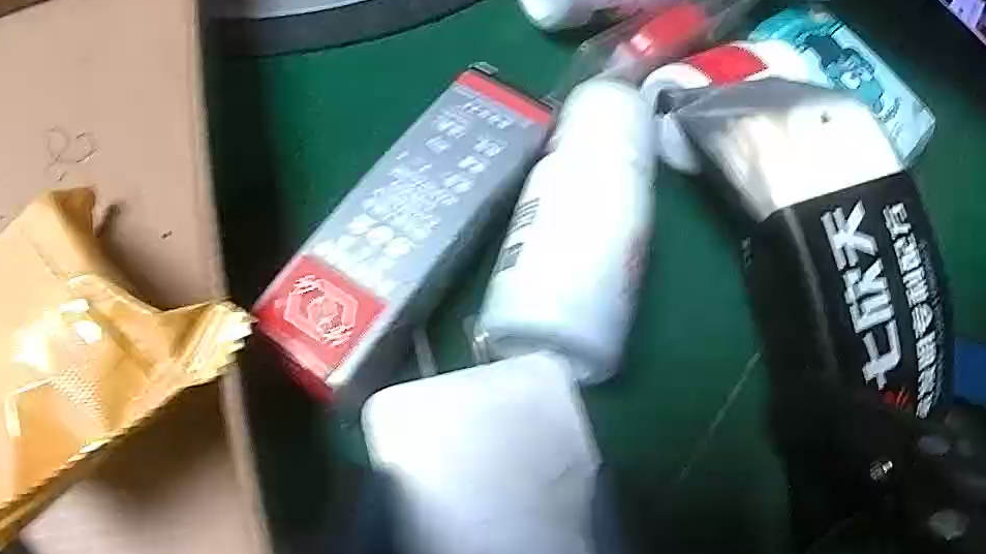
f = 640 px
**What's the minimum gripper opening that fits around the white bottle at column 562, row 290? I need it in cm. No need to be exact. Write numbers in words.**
Three centimetres.

